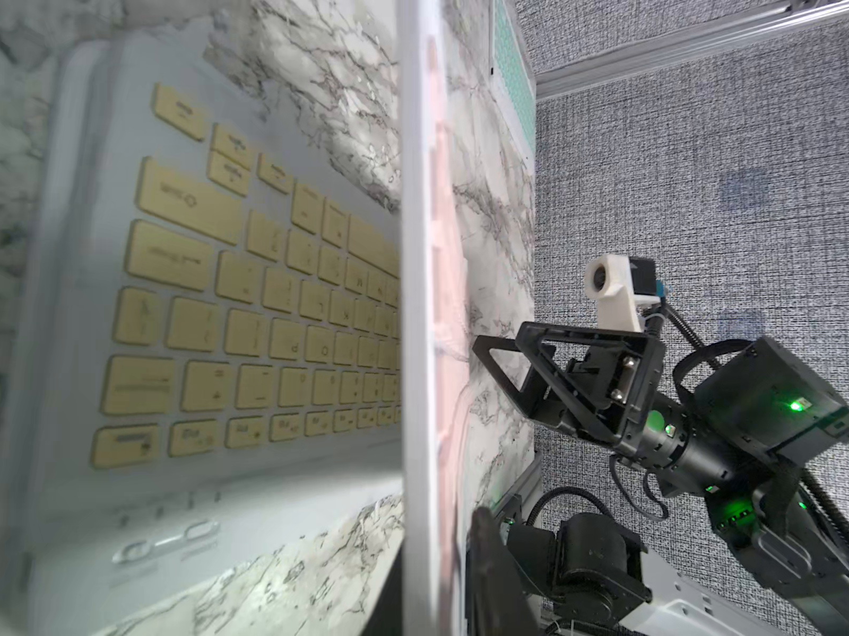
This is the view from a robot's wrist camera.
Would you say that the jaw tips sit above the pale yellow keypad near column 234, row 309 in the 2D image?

No.

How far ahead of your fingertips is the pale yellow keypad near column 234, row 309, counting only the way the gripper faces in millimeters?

59 mm.

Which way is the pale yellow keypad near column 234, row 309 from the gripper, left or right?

Left.

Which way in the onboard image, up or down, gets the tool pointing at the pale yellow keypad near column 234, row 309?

Up.

